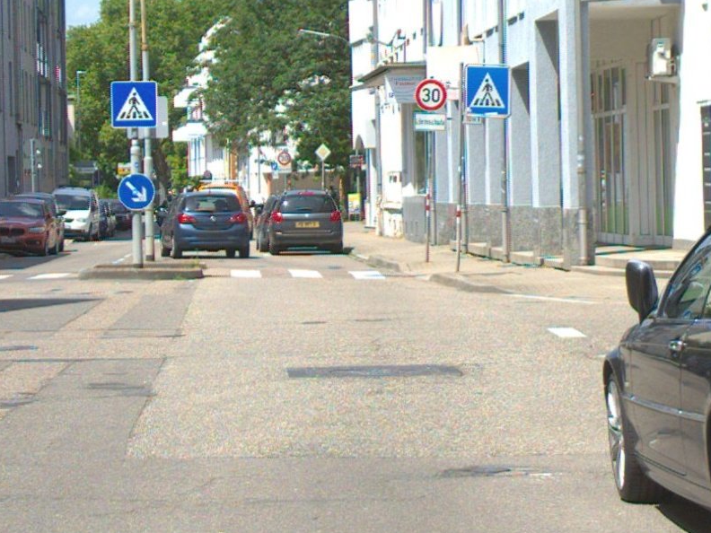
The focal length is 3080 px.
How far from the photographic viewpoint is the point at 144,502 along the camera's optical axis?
14200 millimetres

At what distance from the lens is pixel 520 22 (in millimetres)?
57594

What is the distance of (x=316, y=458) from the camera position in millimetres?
16531

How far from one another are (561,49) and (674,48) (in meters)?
1.83

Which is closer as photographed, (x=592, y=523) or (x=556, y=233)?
(x=592, y=523)

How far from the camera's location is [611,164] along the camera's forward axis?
150 ft

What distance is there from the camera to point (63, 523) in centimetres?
1329

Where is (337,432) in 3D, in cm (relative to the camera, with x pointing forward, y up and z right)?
(1795, -96, -10)

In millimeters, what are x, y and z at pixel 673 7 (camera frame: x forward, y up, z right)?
(47360, 3948, 4889)

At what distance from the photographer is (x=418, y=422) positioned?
1855cm

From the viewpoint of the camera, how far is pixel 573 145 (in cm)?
4976

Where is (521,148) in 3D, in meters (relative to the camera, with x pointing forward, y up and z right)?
(57.70, 2.19, 3.10)

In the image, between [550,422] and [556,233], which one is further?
[556,233]

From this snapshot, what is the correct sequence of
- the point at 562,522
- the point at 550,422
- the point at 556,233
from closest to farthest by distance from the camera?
1. the point at 562,522
2. the point at 550,422
3. the point at 556,233

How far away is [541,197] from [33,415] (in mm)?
34927

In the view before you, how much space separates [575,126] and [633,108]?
369cm

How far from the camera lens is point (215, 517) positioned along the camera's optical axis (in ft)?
44.7

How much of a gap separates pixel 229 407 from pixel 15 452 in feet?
11.0

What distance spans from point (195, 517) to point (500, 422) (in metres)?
5.19

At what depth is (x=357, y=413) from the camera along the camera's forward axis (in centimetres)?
1931

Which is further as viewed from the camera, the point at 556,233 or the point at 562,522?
the point at 556,233

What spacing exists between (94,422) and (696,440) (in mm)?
6926

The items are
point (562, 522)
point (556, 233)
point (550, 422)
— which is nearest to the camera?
point (562, 522)
